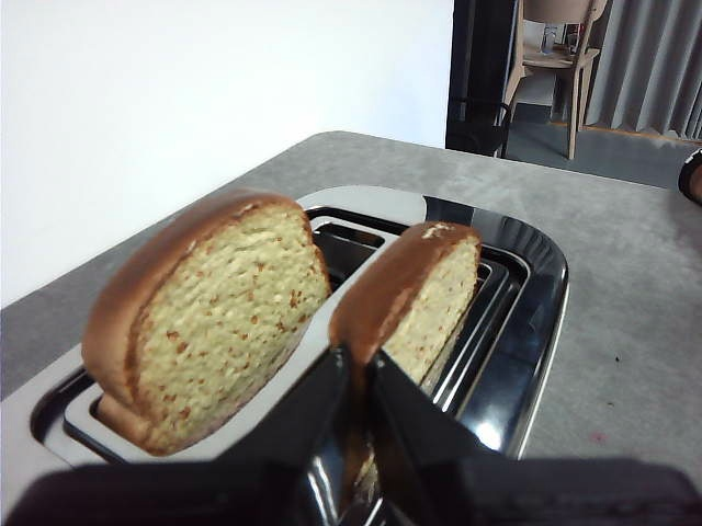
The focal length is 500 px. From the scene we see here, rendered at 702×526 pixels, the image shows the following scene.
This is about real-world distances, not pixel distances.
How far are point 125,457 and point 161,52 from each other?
556 mm

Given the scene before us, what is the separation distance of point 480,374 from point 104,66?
0.533 metres

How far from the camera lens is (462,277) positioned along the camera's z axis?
16.6 cm

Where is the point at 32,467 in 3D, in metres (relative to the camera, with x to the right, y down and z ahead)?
(-0.097, 0.060, 0.147)

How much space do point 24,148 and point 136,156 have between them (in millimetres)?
128

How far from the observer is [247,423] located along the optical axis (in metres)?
0.159

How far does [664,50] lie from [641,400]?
2997 millimetres

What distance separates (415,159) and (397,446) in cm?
72.8

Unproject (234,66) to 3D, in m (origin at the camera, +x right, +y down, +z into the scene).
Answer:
(-0.172, -0.272, 0.689)

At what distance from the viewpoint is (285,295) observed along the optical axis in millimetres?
204

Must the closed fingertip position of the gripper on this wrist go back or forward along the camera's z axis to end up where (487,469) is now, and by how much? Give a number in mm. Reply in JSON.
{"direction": "back", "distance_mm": 77}

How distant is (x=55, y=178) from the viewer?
1.689 ft

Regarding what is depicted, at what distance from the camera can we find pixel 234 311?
181 mm

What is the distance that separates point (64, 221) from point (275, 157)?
357mm

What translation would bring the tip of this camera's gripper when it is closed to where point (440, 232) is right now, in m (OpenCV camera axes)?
(0.026, -0.037, 0.028)

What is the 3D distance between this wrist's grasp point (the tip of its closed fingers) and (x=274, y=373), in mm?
69

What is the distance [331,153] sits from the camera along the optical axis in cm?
82.2

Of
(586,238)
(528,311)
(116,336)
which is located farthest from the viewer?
(586,238)

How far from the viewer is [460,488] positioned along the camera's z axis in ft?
0.200

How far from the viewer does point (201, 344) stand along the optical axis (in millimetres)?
171

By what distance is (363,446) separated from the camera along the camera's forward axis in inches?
4.55

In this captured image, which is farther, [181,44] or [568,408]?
[181,44]

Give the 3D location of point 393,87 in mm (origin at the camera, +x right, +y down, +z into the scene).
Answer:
(77, -400, 1128)

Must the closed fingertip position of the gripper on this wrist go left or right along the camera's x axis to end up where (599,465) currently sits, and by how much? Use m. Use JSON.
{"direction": "right", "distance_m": 0.027}

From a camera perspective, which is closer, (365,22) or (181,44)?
(181,44)

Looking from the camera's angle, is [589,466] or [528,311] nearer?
[589,466]

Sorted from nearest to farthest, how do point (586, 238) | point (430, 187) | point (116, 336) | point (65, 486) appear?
point (65, 486) → point (116, 336) → point (586, 238) → point (430, 187)
